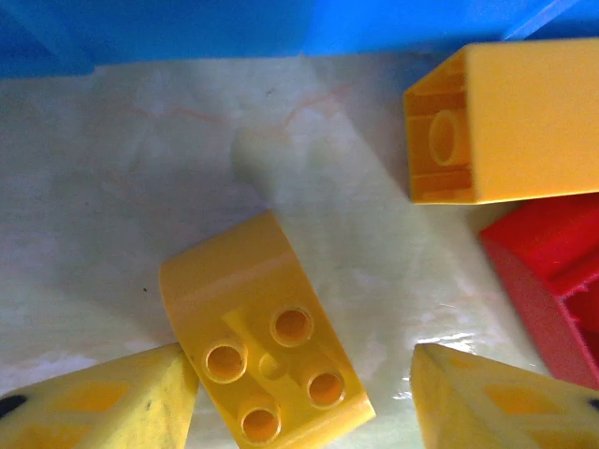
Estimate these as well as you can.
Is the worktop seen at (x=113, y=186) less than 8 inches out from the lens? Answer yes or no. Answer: yes
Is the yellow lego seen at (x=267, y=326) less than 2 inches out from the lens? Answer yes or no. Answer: no
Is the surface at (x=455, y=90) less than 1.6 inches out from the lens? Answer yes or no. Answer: no
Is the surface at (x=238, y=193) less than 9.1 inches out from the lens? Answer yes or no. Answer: yes
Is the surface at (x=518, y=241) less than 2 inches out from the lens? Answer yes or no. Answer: no
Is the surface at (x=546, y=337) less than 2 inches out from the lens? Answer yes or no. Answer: no
